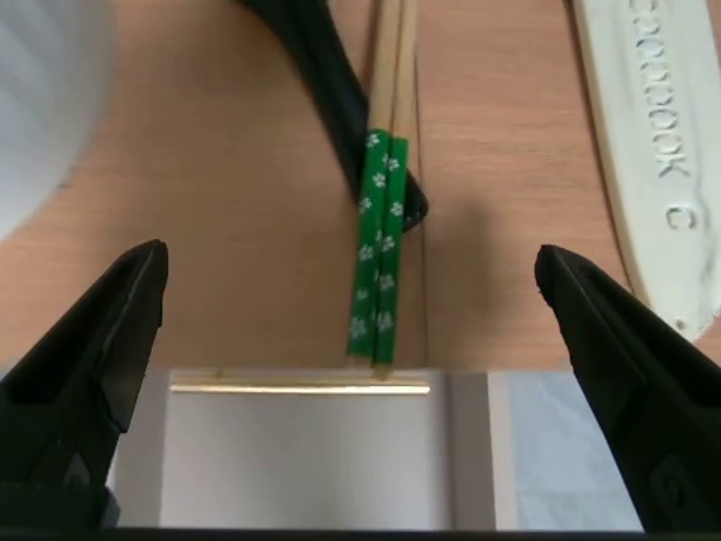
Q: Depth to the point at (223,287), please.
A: Around 164 millimeters
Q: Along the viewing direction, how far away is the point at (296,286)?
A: Around 167 millimeters
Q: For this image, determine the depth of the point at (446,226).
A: Around 177 millimeters
